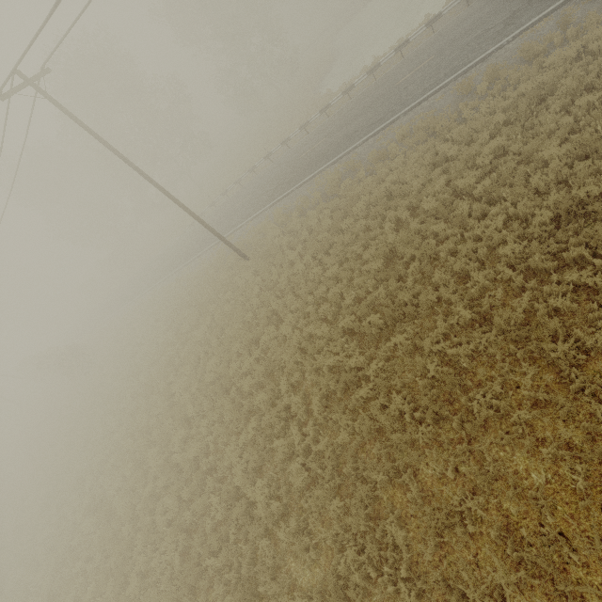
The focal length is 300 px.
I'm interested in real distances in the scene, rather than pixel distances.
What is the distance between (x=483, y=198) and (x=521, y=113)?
151 inches

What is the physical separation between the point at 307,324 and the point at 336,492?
232 inches

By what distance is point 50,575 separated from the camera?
1364 centimetres

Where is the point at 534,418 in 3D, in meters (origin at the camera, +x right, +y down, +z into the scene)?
(4.46, 2.23, 5.74)

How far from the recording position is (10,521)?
66.8 ft

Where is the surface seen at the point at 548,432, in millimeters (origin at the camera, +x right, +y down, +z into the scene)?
(4722, 2500, 5734)

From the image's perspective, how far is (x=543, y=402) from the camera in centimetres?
603

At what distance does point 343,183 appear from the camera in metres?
15.1

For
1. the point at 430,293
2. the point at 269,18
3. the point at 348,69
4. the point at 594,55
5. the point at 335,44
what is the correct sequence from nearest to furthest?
the point at 430,293, the point at 594,55, the point at 348,69, the point at 269,18, the point at 335,44

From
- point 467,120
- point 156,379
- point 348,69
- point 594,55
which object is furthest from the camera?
point 348,69

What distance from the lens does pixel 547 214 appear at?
763 centimetres

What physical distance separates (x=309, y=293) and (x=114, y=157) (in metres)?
34.0

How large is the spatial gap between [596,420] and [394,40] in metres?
30.9

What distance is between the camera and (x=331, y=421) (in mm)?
8688

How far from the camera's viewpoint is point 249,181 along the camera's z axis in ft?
91.5

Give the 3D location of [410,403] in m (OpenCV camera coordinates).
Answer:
(2.79, 2.60, 7.67)

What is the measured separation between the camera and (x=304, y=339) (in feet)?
38.0

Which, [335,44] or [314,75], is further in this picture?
[335,44]

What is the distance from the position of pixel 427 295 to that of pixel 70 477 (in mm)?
21757

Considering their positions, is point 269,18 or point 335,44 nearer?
point 269,18

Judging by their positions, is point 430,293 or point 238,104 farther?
point 238,104

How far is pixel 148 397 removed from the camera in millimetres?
16641

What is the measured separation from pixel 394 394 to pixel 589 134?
8.80m
